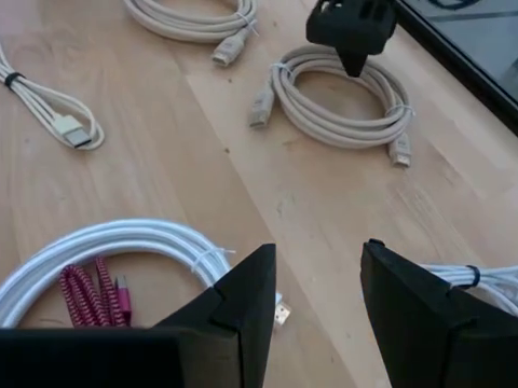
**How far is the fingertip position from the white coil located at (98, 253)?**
I'd put it at 142 millimetres.

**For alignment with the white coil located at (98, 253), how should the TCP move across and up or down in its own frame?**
It's 114 millimetres left and 42 millimetres down.

